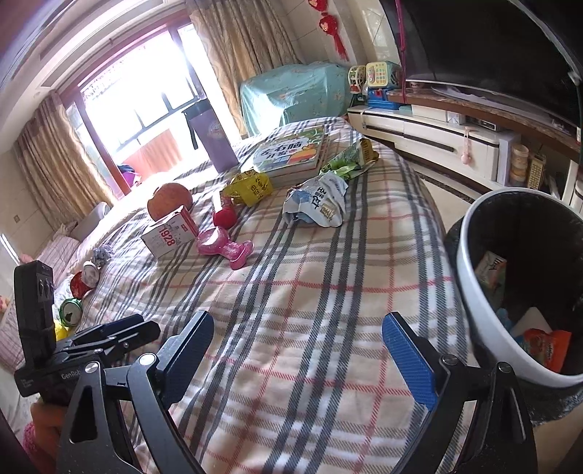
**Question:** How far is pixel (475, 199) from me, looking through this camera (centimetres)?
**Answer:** 81.1 centimetres

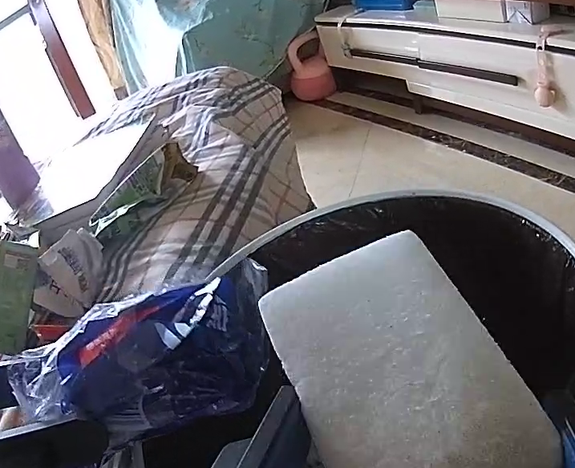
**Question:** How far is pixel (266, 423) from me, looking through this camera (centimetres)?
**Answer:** 10.3 centimetres

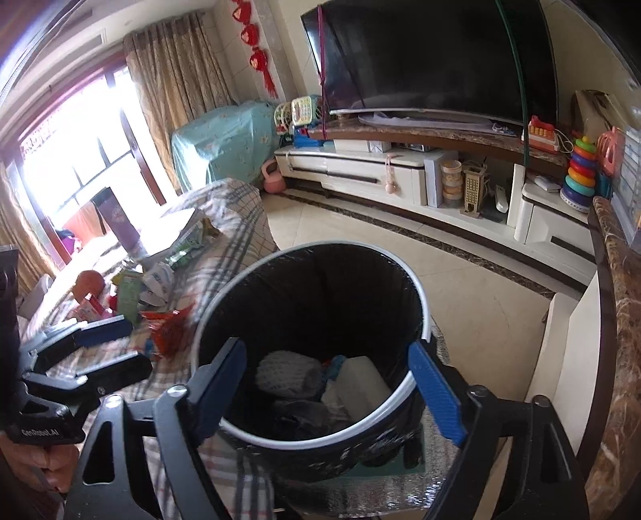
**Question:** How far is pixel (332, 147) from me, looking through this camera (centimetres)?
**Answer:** 127.8 centimetres

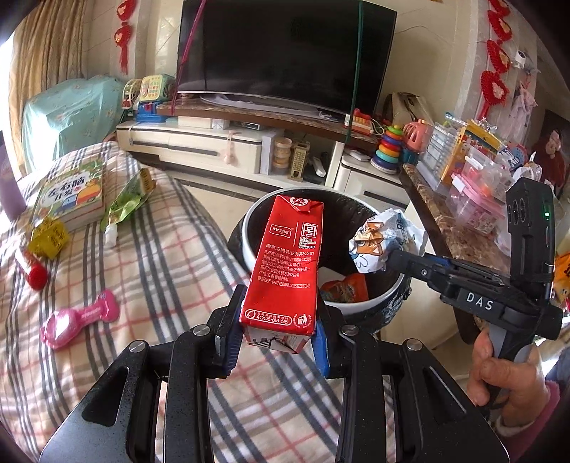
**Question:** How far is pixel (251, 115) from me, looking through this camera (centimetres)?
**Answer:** 97.9 centimetres

